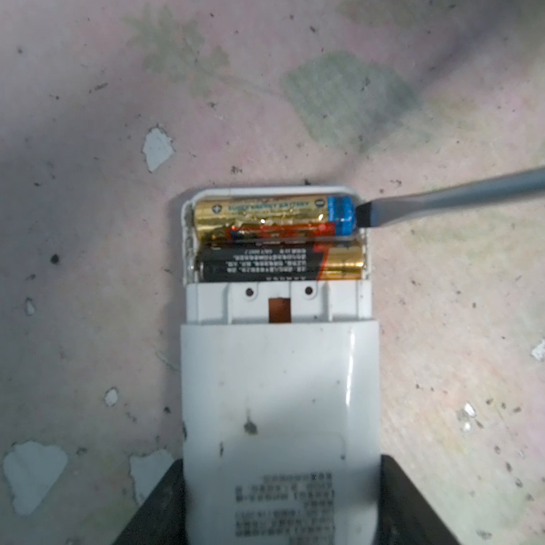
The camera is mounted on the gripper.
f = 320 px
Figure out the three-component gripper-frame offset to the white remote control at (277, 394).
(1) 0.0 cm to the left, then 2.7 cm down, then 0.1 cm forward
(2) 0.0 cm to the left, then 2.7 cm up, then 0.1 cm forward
(2)
